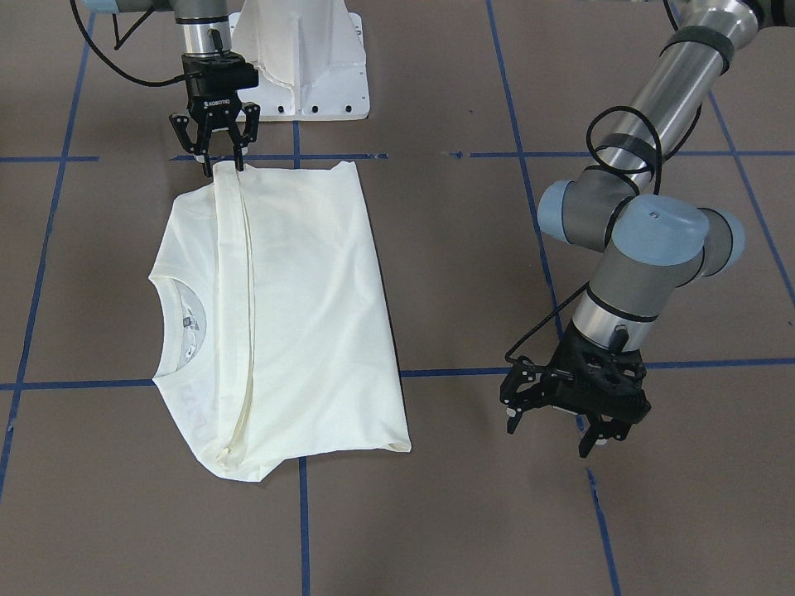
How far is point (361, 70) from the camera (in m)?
1.070
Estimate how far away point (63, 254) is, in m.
0.901
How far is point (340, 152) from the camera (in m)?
1.008
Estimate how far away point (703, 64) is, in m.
0.707
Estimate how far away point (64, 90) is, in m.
1.034
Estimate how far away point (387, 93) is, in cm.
106.7
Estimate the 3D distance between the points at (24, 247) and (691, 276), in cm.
91.3
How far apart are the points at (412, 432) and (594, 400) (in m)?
0.297
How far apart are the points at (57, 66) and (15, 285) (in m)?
0.454
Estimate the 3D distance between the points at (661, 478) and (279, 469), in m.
0.529
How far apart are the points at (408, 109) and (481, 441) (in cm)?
61.2
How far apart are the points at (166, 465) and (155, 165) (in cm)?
50.5
